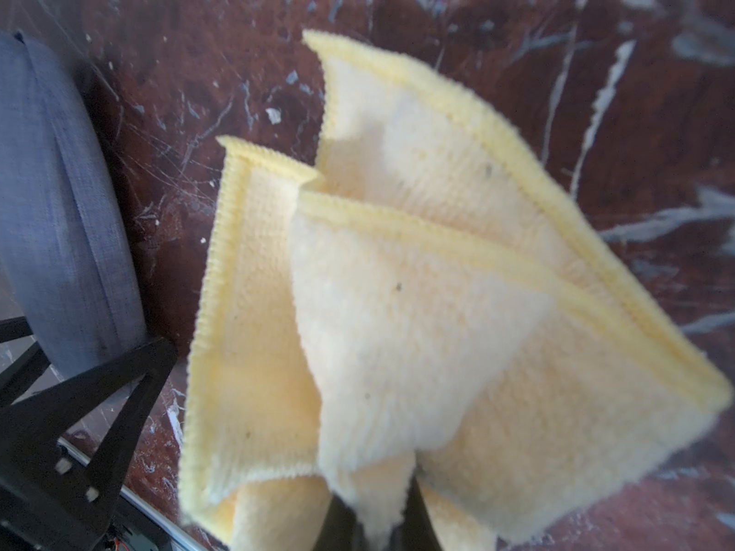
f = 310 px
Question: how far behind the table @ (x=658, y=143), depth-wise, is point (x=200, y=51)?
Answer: Roughly 4.6 centimeters

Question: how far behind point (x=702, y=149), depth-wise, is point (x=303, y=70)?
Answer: Roughly 3.4 centimeters

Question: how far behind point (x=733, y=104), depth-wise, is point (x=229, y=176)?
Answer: Roughly 4.4 centimeters

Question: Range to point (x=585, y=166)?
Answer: Roughly 7.2 centimeters

